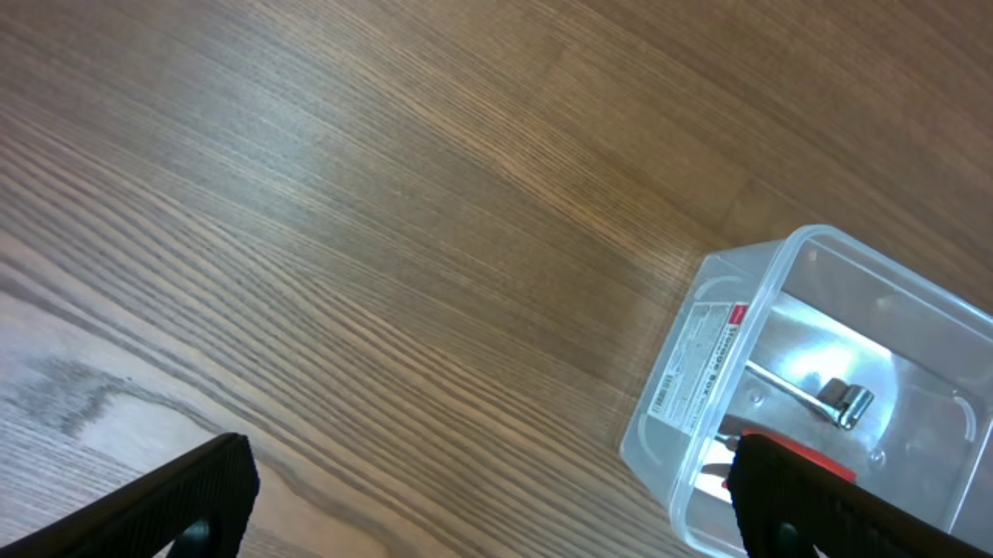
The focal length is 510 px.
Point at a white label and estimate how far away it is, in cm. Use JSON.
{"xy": [711, 326], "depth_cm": 29.9}
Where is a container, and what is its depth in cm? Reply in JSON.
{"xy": [804, 307], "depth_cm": 37.1}
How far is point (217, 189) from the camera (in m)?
0.304
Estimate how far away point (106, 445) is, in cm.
29.6
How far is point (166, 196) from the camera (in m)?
0.300
